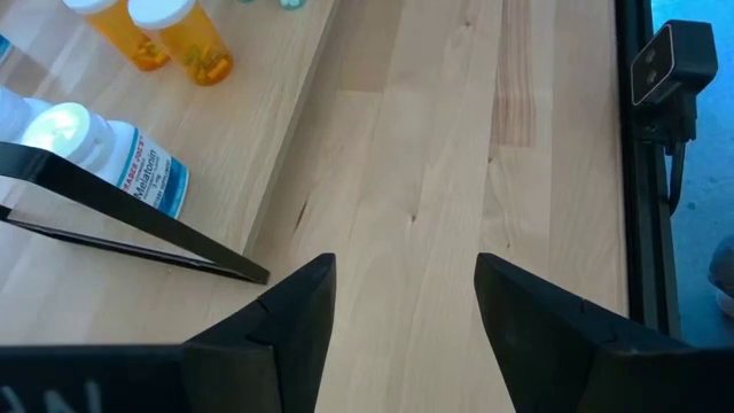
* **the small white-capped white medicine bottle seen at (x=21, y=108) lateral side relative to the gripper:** left
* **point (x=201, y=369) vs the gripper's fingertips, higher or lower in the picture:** lower
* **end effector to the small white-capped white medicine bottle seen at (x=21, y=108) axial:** 12.5 centimetres
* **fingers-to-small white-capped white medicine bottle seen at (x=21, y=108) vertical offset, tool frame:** up 3.8 centimetres
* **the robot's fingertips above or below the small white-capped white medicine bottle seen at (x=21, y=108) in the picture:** below
